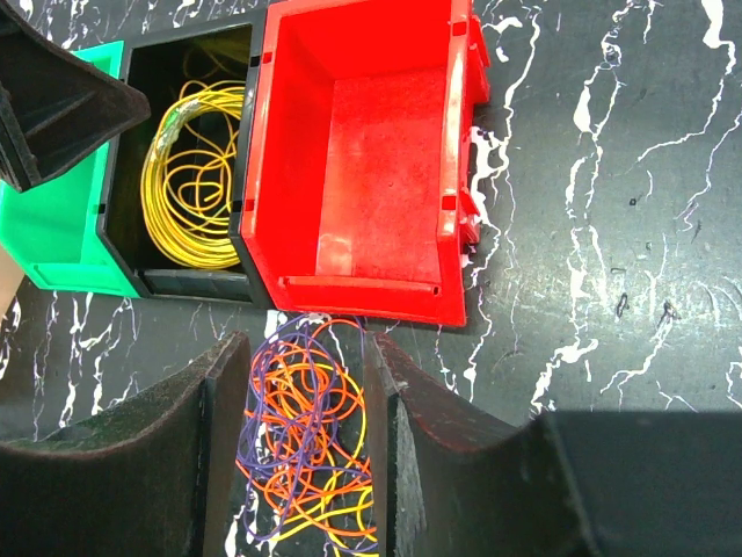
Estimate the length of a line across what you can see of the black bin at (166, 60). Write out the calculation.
Real size ≈ 18.0 cm
Edge pixels: (179, 29), (185, 297)
Apparent size = √((185 − 179)² + (297 − 29)²) = 268 px
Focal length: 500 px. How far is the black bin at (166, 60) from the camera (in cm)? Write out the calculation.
Distance from the camera = focal length × real size / apparent size = 500 × 18.0 / 268 = 33.6 cm
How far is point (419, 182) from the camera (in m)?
0.33
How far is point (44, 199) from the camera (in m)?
0.41
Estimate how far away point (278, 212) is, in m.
0.30
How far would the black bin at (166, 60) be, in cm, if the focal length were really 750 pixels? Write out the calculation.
Distance from the camera = focal length × real size / apparent size = 750 × 18.0 / 268 = 50.4 cm
